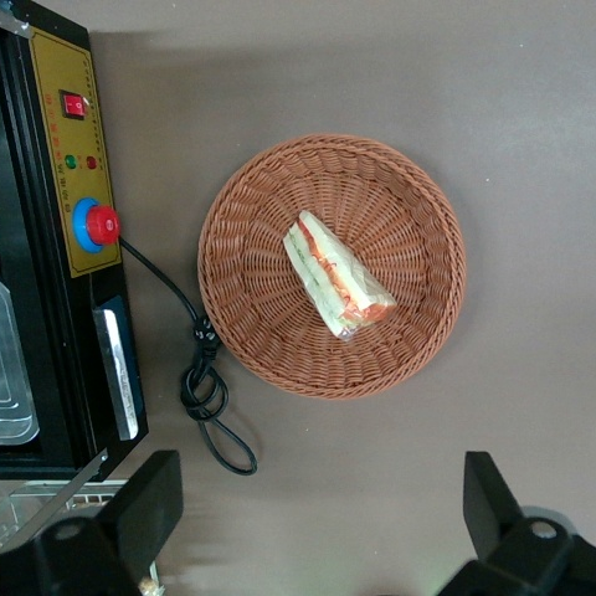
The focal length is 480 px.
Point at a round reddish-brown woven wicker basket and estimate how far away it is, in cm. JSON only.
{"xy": [427, 248], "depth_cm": 54.7}
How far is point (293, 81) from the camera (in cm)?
52.6
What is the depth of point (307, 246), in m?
0.511
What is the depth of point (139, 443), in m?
0.650
